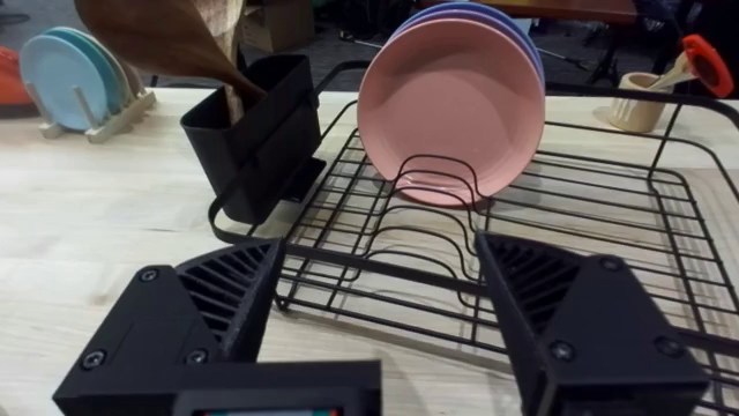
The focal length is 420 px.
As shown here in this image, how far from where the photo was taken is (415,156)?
1.377ft

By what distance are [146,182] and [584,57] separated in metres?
3.075

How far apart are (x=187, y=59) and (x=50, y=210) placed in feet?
0.870

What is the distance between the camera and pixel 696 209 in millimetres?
401

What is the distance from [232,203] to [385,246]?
0.461ft

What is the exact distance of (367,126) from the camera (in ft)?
1.402

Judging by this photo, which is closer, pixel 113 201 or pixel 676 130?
pixel 113 201

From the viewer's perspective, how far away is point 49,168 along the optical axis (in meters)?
0.499

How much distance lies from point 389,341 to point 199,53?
0.259 m

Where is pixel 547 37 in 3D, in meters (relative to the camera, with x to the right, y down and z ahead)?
(1.300, -1.238, 3.173)

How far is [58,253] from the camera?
39.3cm

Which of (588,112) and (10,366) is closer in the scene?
(10,366)

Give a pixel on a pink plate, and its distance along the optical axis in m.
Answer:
(448, 116), 0.411 m

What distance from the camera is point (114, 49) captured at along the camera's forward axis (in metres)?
0.275

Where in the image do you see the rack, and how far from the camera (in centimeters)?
(601, 236), 40.1 centimeters

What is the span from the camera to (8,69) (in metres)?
0.563

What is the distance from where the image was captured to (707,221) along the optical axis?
16.38 inches

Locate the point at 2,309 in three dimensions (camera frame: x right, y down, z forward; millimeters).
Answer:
(-304, 88, 346)

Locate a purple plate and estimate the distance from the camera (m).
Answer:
[491,20], 0.374 m

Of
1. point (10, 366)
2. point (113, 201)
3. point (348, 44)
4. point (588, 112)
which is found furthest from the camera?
point (348, 44)
